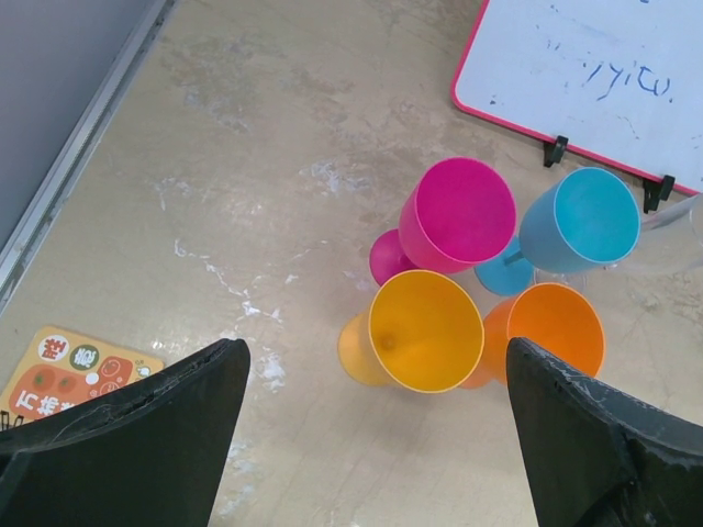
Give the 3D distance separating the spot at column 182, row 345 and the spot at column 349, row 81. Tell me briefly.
Close to 13.2 inches.
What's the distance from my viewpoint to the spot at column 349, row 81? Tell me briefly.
21.5 inches.
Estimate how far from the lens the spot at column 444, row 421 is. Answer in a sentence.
It's 18.5 inches away.
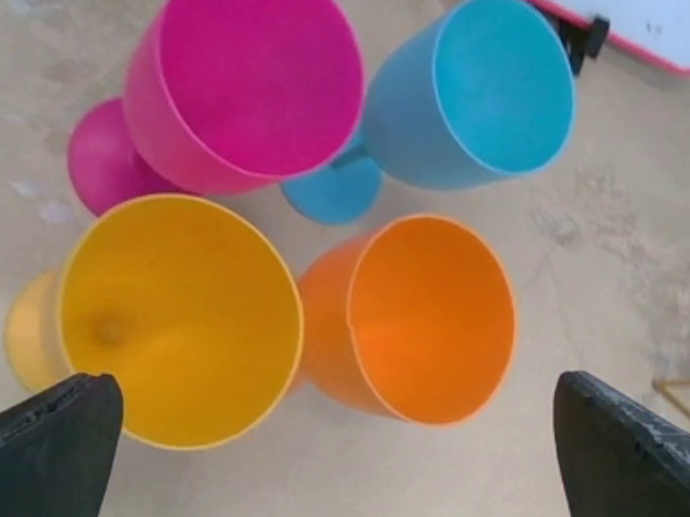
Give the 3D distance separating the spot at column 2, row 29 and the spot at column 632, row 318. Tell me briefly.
Close to 18.9 inches.
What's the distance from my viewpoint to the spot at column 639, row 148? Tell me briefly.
24.7 inches.
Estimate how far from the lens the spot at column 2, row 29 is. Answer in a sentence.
It's 15.4 inches away.
